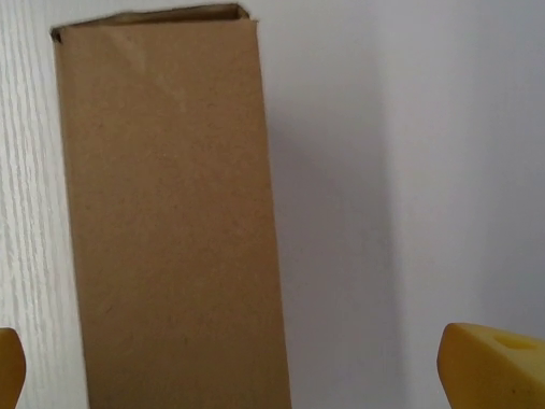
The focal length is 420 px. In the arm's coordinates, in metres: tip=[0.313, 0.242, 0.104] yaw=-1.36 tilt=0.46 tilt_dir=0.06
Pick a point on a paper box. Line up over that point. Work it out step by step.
Paper box: at (170, 241)
Going straight down, the gripper lands at: (230, 346)
Offset right in the image ≈ -0.012 m
Offset up in the image ≈ 0.025 m
Image right, in the arm's axes = (cos(yaw), sin(yaw)) = (cos(-1.36), sin(-1.36)) = (0.209, -0.978)
Image up, in the arm's axes = (-sin(yaw), cos(yaw)) = (0.978, 0.209)
Move = offset right × image right + offset up × image up = -0.012 × (0.209, -0.978) + 0.025 × (0.978, 0.209) = (0.022, 0.017) m
Target = tip + move = (0.313, 0.242) + (0.022, 0.017) = (0.335, 0.259) m
Distance to move = √(0.022² + 0.017²) = 0.028 m
Lined up already (within 0.02 m)? 0.028 ≥ 0.02, so no
